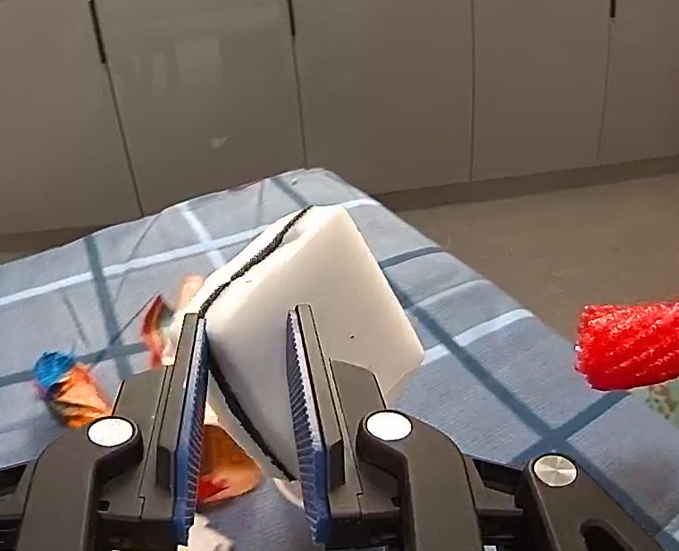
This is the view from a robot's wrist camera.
- the spot at (36, 51) vs the spot at (255, 428) nearer camera: spot at (255, 428)
- the spot at (338, 488) to the spot at (82, 491) dist (centimeters): 3
- lens-to-spot at (338, 488) distance (centimeters): 7
- depth reading for the spot at (81, 201) (centimeters): 128
- distance camera to the spot at (498, 254) (centimeters): 128
- depth to the spot at (82, 491) (centimeters): 6
- the spot at (353, 41) range from camera (centimeters): 114
- 3D distance between the spot at (36, 51) and the spot at (255, 428) (centimeters): 124
